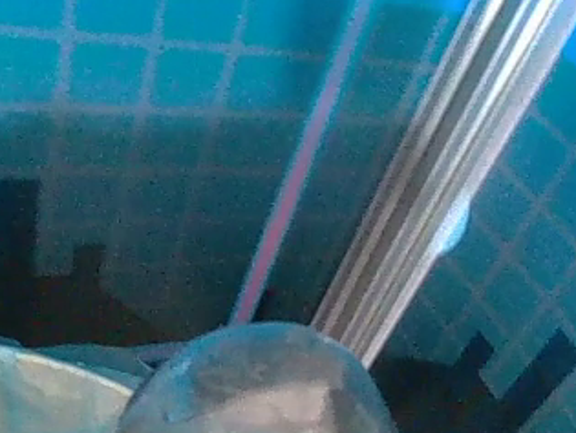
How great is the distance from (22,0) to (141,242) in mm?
149

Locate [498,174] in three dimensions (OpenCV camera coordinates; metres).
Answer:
(0.117, -0.023, 0.403)

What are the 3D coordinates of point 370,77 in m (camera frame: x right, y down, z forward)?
(0.043, -0.072, 0.378)

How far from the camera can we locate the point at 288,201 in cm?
41.8

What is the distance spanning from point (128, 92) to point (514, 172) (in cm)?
20.8

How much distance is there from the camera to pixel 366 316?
1.569 feet

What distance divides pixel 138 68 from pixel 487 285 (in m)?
0.229

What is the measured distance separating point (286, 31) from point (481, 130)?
12.3cm

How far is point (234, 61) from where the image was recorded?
0.339m

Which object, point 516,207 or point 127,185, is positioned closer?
point 127,185

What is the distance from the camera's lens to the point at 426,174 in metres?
0.409

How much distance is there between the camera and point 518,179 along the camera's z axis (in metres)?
0.390

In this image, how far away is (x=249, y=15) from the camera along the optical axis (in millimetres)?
326

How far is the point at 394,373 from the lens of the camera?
0.491 metres

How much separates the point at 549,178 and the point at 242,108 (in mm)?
162

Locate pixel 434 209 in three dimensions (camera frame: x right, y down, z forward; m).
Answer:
(0.086, -0.004, 0.422)

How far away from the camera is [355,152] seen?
0.411 meters

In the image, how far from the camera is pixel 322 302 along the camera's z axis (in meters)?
0.496

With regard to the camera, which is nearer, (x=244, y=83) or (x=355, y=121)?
(x=244, y=83)

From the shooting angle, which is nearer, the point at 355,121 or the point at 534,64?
the point at 534,64

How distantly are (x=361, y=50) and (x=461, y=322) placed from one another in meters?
0.176

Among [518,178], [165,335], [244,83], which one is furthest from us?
[165,335]

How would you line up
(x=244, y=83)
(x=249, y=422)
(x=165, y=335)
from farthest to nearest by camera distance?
1. (x=165, y=335)
2. (x=244, y=83)
3. (x=249, y=422)
